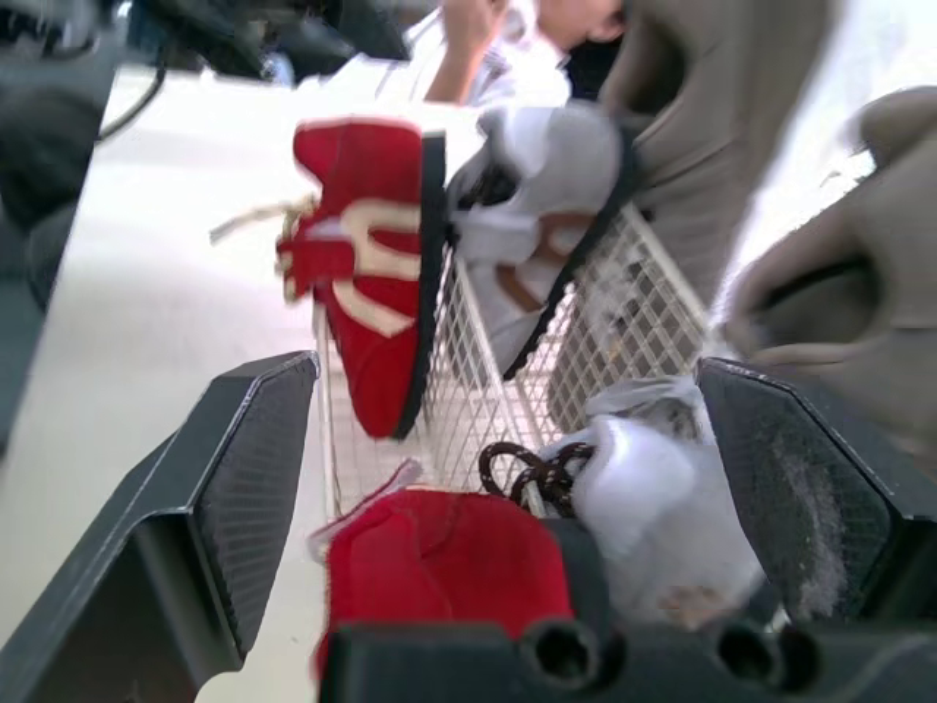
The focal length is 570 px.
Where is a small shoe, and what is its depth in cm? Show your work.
Pixel: (362, 252)
Edges: (348, 380), (372, 119)
Span in pixels = sqrt((372 - 348)^2 + (380 - 119)^2) = 262 px
True span: about 12.5 cm
Distance from the camera = focal length * true span / span in pixels = 570 * 12.5 / 262 = 27.2 cm
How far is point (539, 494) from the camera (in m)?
0.184
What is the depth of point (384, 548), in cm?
14.4
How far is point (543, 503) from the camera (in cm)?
18.3
